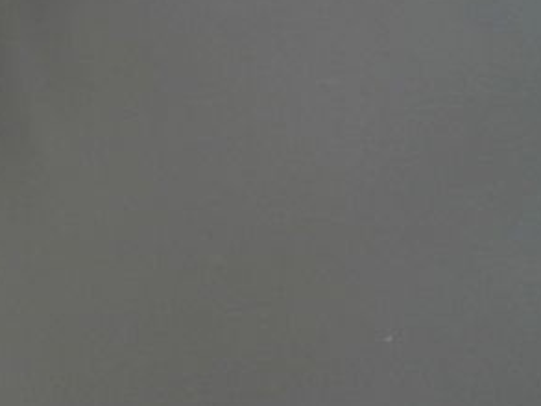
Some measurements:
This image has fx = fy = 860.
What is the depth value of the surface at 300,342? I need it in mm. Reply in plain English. The distance from the camera to the surface at 300,342 comes out to 386 millimeters.
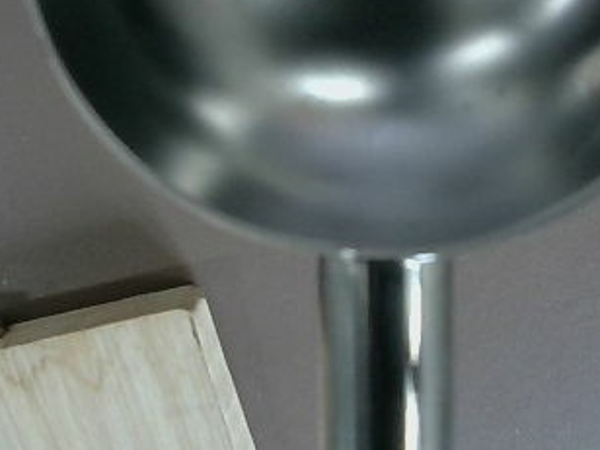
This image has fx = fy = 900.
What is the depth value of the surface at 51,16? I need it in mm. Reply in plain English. The distance from the camera to the surface at 51,16 comes out to 121 millimeters.
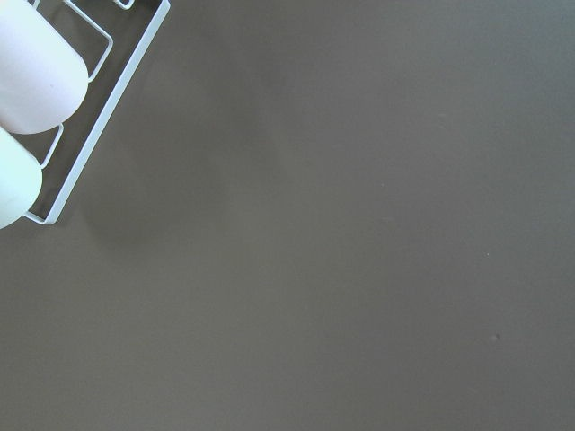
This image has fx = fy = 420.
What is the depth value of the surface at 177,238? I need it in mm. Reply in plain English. The distance from the camera to the surface at 177,238 comes out to 367 millimeters.
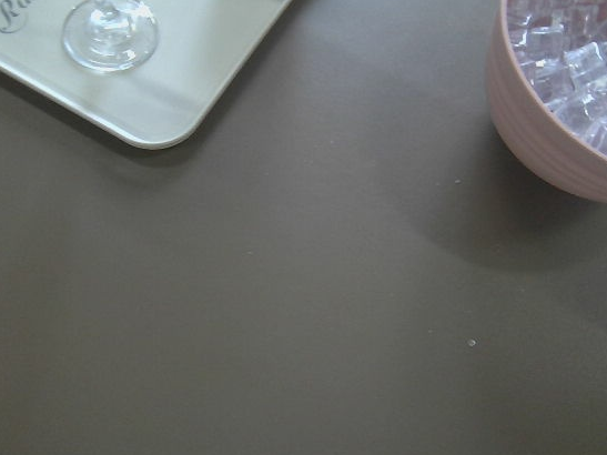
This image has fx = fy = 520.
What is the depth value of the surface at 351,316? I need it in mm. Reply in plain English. The distance from the camera to the surface at 351,316 comes out to 350 millimeters.
